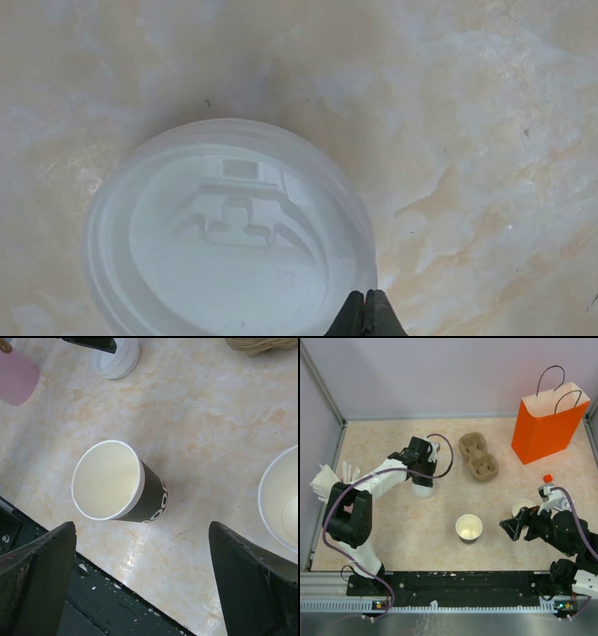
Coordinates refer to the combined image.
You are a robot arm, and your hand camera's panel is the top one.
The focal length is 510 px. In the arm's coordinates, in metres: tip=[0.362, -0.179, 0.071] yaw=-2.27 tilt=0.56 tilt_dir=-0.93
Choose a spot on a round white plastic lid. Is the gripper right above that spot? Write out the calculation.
Round white plastic lid: pixel (224, 243)
Going straight down, the gripper lands at: (351, 258)
Gap right in the picture: about -0.045 m
Gap up in the picture: about 0.005 m
Picture right, in the arm's axes = (cos(yaw), sin(yaw)) = (cos(-2.27), sin(-2.27)) = (-0.644, -0.765)
Picture up, in the arm's axes = (-sin(yaw), cos(yaw)) = (0.765, -0.644)
Move = gap right * picture right + gap up * picture up = -0.045 * (-0.644, -0.765) + 0.005 * (0.765, -0.644) = (0.033, 0.031) m
Target = tip + move = (0.362, -0.179) + (0.033, 0.031) = (0.395, -0.148) m
Length of the move = sqrt(0.033^2 + 0.031^2) = 0.045 m
Lined up (within 0.02 m)? 0.045 >= 0.02, so no
